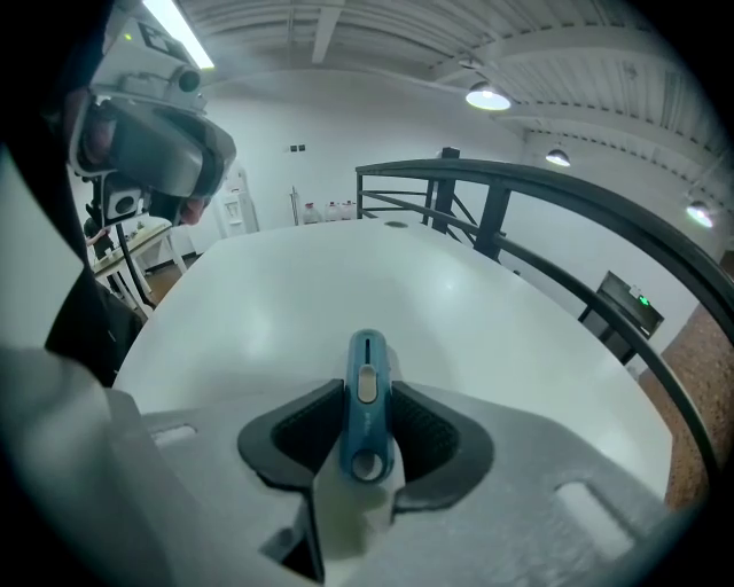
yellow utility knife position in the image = no yellow utility knife visible
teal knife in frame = yes
